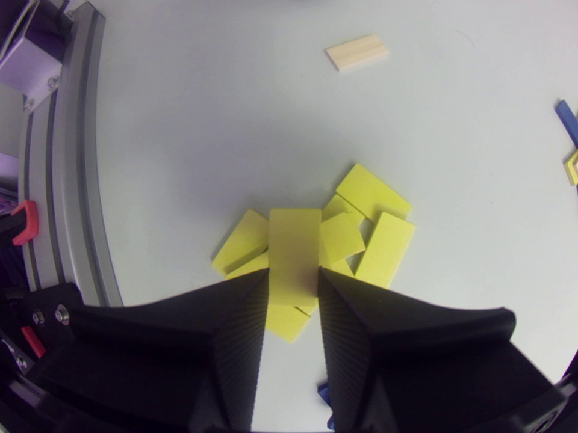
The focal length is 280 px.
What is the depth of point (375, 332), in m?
0.050
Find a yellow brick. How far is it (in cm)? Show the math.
Position in the image: (362, 188)
Endpoints: (346, 176), (395, 216)
Size in the image = √((395 − 346)² + (216 − 176)²) = 63 px
Actual size ≈ 3.6 cm
Distance from the camera = focal length × actual size ÷ size in the image = 280 × 3.6 ÷ 63 = 16.0 cm
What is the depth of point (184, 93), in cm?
17.4
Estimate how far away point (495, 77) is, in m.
0.157
